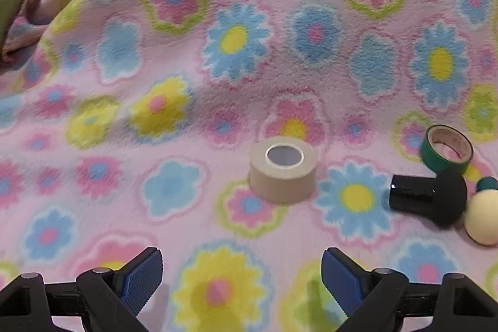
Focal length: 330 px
Grasp planning: width of the beige tape roll at column 283, row 176? No need to be exact.

4 cm

How far away does the beige tape roll at column 283, row 176 sit from the point where this was shot?
(A) 13 cm
(B) 8 cm
(C) 37 cm
(D) 22 cm

D

